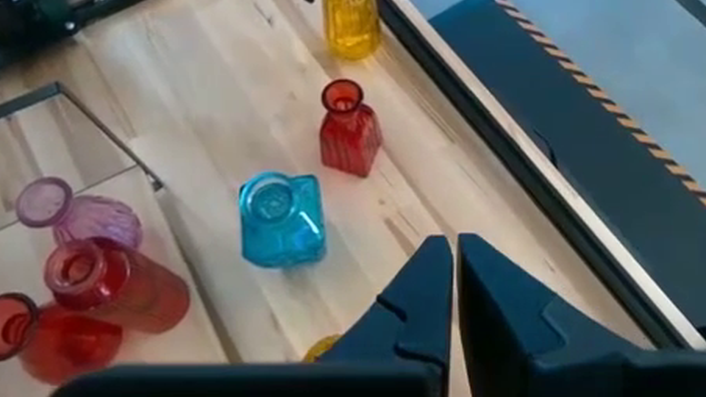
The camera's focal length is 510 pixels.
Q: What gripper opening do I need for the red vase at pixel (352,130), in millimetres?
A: 59 mm, roughly.
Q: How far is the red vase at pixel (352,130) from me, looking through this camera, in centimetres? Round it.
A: About 47 cm.
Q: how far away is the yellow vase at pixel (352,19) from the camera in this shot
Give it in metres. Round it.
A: Depth: 0.54 m.
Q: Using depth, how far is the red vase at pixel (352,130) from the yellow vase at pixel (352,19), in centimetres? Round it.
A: roughly 14 cm
